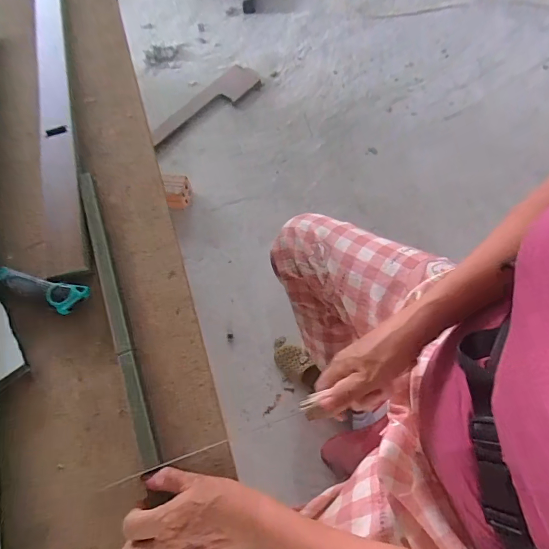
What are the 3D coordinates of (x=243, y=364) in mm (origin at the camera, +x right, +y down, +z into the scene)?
(-83, 244, 1008)

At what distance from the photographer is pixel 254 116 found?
1.41 meters

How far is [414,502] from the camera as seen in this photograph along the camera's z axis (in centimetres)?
33.7

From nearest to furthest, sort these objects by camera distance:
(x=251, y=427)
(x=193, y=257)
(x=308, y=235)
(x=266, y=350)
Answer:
(x=308, y=235), (x=251, y=427), (x=266, y=350), (x=193, y=257)

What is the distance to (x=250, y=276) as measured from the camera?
1.13 meters

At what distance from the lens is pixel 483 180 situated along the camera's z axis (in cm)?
123.2

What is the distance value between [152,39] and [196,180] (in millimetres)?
955

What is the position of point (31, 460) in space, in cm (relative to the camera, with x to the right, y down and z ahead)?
(-25.3, 19.4, 38.5)

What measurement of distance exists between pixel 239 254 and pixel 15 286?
2.394ft

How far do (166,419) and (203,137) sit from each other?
117.9 cm

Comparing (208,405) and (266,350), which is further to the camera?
(266,350)

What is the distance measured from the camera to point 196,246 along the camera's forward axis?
1.17 m

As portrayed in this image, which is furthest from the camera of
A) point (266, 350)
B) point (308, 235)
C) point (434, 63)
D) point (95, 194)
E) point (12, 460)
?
point (434, 63)

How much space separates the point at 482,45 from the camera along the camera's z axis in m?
1.57

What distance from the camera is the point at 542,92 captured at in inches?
55.11

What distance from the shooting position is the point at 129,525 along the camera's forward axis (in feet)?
1.05

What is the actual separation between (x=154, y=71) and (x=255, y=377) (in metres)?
1.36

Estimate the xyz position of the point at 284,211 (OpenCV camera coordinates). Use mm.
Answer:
(31, -198, 1211)

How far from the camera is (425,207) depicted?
1.20 meters

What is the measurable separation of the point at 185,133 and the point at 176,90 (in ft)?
0.86

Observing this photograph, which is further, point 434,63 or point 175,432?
point 434,63

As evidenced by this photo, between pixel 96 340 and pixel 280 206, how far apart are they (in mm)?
869

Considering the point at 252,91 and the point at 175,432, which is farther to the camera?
the point at 252,91
